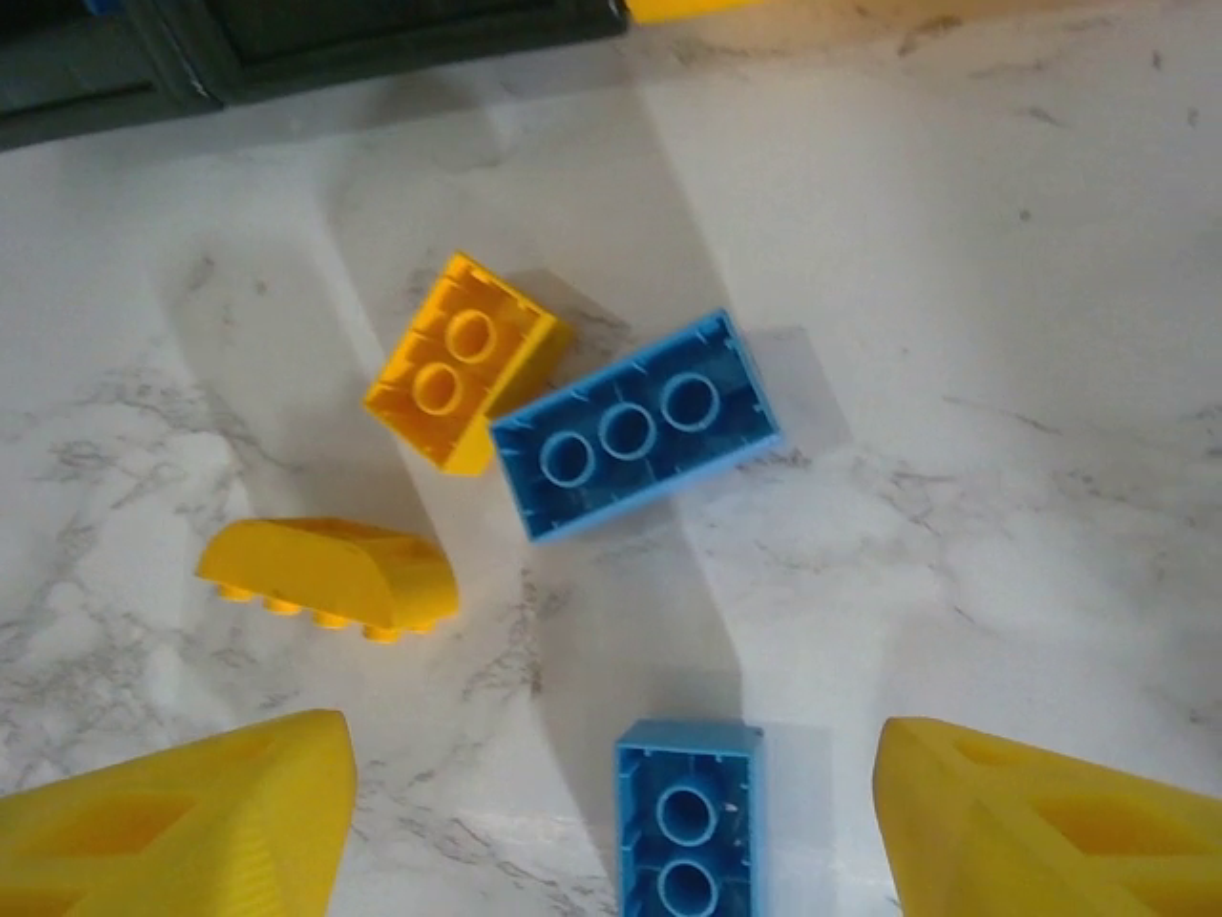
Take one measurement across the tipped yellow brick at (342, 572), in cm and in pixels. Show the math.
True span ≈ 6.6 cm
Endpoints: (213, 537), (456, 604)
Span in pixels = sqrt((456 - 213)^2 + (604 - 537)^2) = 252 px
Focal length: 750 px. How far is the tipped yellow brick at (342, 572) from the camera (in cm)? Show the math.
Depth = focal length * true span / span in pixels = 750 * 6.6 / 252 = 19.6 cm
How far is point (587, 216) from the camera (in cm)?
20.4
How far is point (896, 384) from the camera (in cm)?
17.6
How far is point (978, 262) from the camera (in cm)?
17.2
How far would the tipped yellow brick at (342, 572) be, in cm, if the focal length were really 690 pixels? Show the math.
Depth = focal length * true span / span in pixels = 690 * 6.6 / 252 = 18.1 cm
